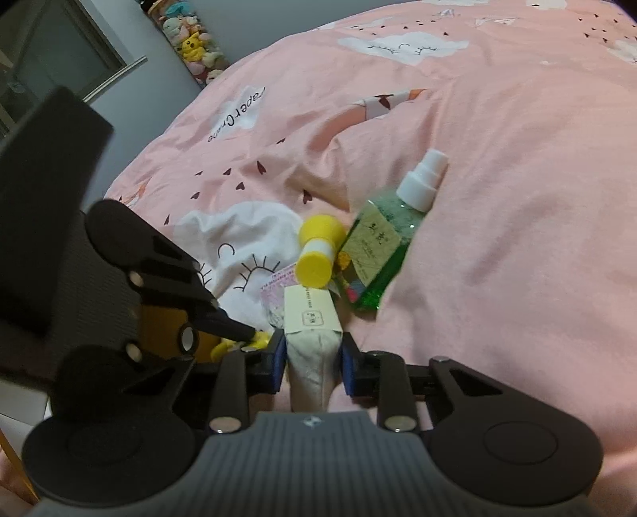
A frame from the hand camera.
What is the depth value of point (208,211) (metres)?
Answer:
0.300
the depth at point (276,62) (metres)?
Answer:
0.444
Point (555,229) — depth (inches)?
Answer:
2.7
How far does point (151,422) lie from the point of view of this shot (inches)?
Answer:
2.0
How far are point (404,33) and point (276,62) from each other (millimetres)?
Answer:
266
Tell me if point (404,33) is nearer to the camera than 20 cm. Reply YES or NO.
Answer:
NO
